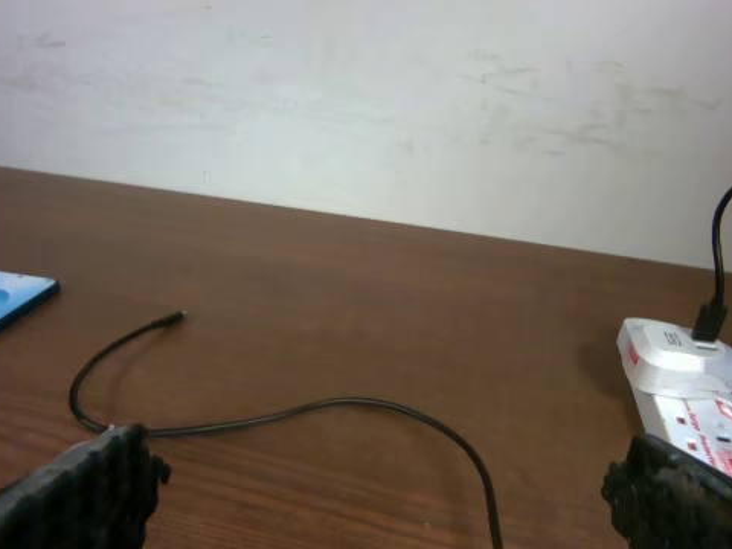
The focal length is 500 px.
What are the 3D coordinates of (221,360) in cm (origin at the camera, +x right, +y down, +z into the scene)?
(-11.0, 6.6, 38.5)

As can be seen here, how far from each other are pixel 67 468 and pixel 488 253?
0.539 meters

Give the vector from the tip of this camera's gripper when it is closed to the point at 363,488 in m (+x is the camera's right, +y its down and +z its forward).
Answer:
(-0.006, 0.091, 0.195)

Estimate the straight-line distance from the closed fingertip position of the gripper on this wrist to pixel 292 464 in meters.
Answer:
0.229

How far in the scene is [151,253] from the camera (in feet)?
1.739

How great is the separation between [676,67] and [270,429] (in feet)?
1.721

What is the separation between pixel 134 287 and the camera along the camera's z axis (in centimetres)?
47.0

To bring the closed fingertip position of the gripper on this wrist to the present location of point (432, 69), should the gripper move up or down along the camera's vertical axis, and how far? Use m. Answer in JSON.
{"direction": "up", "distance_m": 0.264}

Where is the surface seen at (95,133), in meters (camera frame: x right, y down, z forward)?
(-0.362, -0.189, 0.679)

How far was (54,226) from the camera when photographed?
575 millimetres

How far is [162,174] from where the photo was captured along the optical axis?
68.7 centimetres

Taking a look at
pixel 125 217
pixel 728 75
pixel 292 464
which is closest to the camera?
pixel 292 464

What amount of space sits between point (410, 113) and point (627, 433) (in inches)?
15.96

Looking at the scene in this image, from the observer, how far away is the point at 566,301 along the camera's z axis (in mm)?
490

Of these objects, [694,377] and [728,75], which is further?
[728,75]

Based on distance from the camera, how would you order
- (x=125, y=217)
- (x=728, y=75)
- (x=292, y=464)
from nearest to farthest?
1. (x=292, y=464)
2. (x=728, y=75)
3. (x=125, y=217)

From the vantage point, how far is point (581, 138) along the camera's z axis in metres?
0.546

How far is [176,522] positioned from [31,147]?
65.5cm

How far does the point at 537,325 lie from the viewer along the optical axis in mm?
450

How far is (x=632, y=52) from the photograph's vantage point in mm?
496

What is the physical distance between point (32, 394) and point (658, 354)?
425mm

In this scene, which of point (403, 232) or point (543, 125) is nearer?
point (543, 125)

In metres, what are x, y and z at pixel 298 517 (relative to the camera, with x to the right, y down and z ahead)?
(-0.037, 0.133, 0.272)

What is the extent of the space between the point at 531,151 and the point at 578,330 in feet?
0.747

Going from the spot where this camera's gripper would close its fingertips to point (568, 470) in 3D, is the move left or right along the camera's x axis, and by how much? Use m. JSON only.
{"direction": "right", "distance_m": 0.123}

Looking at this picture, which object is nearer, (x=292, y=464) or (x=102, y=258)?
(x=292, y=464)

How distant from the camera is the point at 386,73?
1.841 ft
